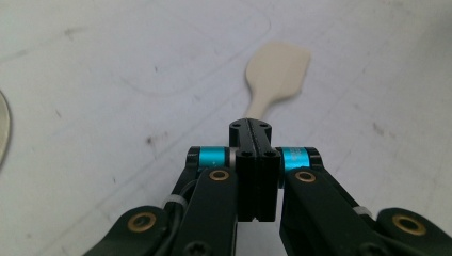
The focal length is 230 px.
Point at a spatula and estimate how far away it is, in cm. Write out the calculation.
Pixel: (278, 63)
Endpoints: (247, 74), (300, 89)
Apparent span = √((300 - 247)² + (89 - 74)²) = 55 px
Physical span ≈ 4.0 cm
Distance = focal length × physical span / apparent span = 230 × 4.0 / 55 = 16.7 cm
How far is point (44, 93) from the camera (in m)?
0.141
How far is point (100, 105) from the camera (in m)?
0.140
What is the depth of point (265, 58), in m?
0.182
